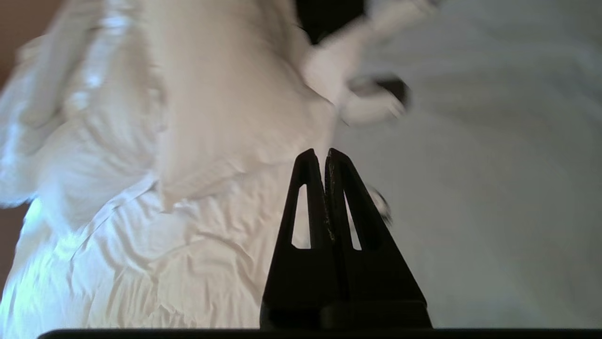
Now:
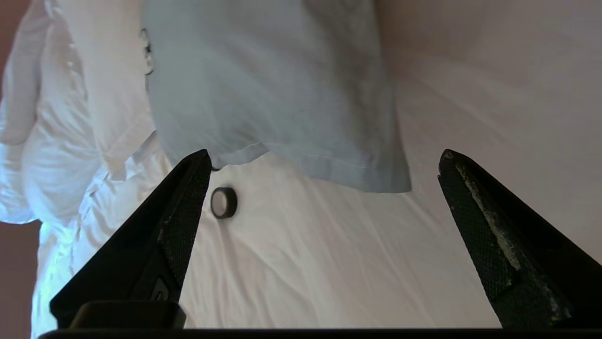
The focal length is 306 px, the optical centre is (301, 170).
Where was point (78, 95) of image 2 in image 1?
[148, 120]
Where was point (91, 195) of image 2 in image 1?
[114, 208]
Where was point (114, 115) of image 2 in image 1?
[191, 156]
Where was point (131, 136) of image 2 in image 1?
[199, 178]
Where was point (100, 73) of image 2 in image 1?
[189, 114]
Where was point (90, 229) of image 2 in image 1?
[105, 242]
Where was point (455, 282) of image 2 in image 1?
out of view
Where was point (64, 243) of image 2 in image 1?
[64, 246]
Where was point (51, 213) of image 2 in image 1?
[64, 216]
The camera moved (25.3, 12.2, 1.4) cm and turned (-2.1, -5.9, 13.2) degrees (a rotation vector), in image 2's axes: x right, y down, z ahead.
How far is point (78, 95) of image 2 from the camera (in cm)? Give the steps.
In image 1: (148, 120)
Lens distortion: small
Without the rotation = (148, 120) rotated by (2.1, 5.9, -13.2) degrees = (177, 142)
Parallax in x = 177 - 78 = 99 px
Pixels from centre = 177 - 301 = -124 px
Depth = (focal length × move right - pixels from centre × move ahead) / parallax = (306 × 25.3 - (-124) × 1.4) / 99 = (7741.8 - (-173.6)) / 99 = 7915.4 / 99 = 80.0 cm
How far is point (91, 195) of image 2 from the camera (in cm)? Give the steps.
In image 1: (114, 208)
Lens distortion: small
Without the rotation = (114, 208) rotated by (2.1, 5.9, -13.2) degrees = (167, 231)
Parallax in x = 167 - 91 = 76 px
Pixels from centre = 167 - 301 = -134 px
Depth = (focal length × move right - pixels from centre × move ahead) / parallax = (306 × 25.3 - (-134) × 1.4) / 76 = (7741.8 - (-187.6)) / 76 = 7929.4 / 76 = 104.3 cm
